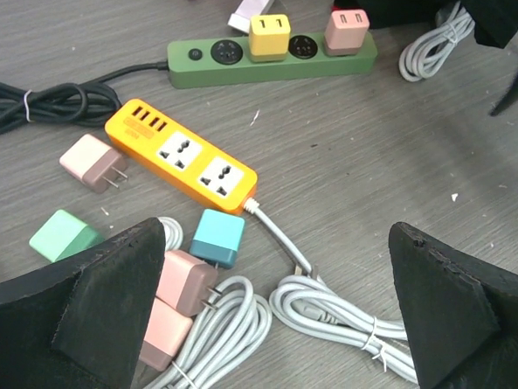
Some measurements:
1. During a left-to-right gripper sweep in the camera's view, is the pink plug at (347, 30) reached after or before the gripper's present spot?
After
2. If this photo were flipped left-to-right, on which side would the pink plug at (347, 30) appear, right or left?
Left
